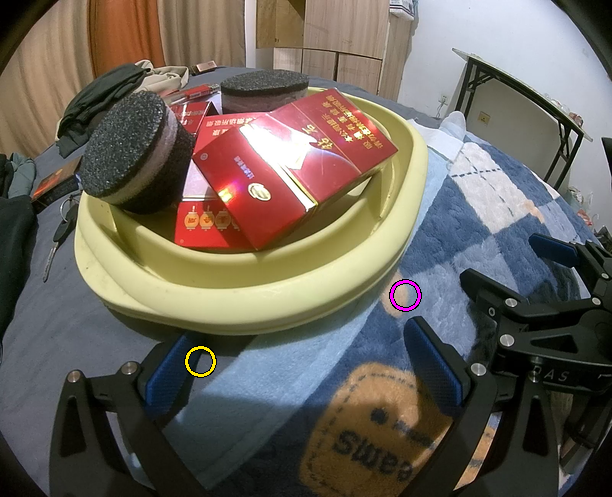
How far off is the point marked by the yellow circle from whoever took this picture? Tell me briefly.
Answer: 9.4 centimeters or so.
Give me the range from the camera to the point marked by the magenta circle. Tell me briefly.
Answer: The camera is 11.5 centimeters from the point marked by the magenta circle.
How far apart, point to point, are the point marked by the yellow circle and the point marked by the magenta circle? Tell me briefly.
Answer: About 10.8 centimeters, straight-line.
